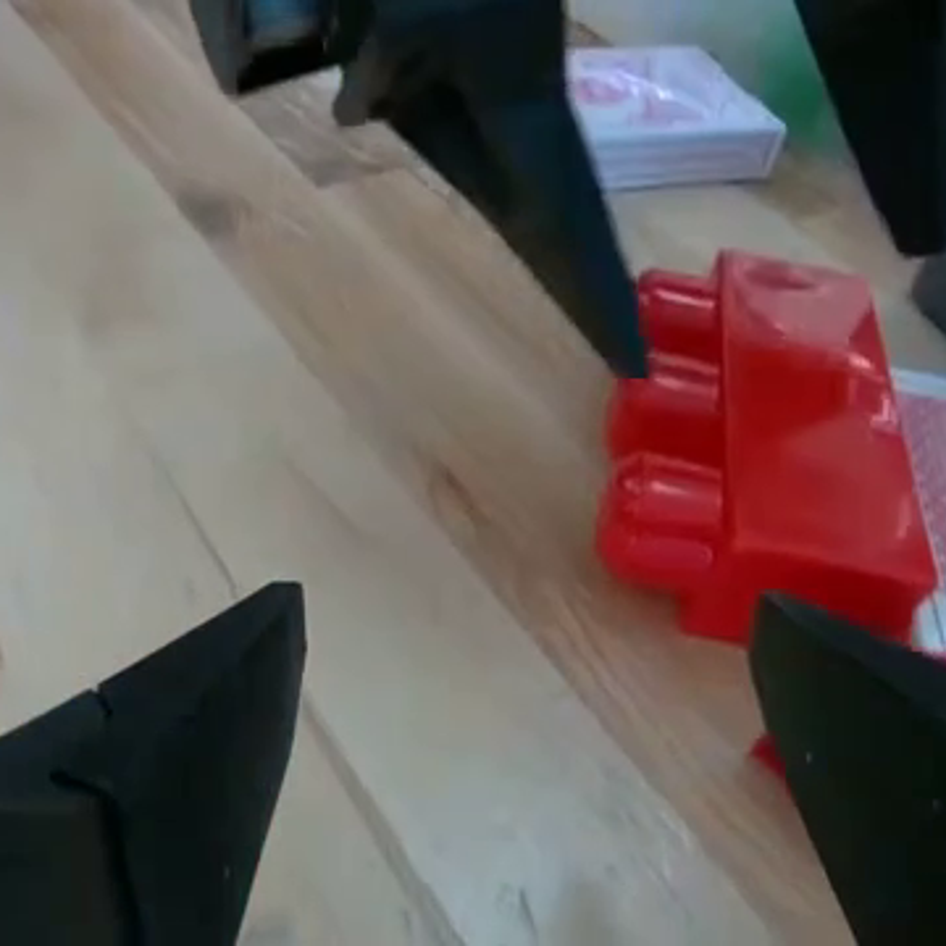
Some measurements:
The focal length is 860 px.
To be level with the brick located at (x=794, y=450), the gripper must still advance 6.5 centimetres.
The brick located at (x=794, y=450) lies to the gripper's right.
